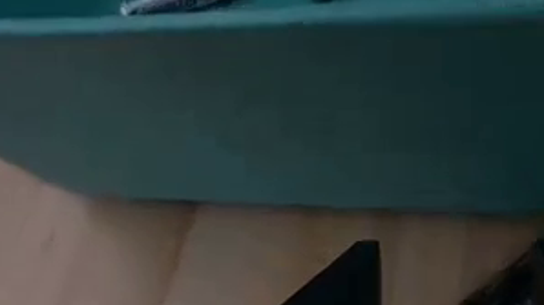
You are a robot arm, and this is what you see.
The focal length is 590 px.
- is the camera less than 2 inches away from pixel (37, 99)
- no
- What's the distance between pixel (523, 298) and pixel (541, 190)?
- 0.9 inches
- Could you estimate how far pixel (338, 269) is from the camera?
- 3.5 inches
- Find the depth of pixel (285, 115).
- 3.9 inches
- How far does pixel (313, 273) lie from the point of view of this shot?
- 5.6 inches
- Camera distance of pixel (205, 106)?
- 4.0 inches
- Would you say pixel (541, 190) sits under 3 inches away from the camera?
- no
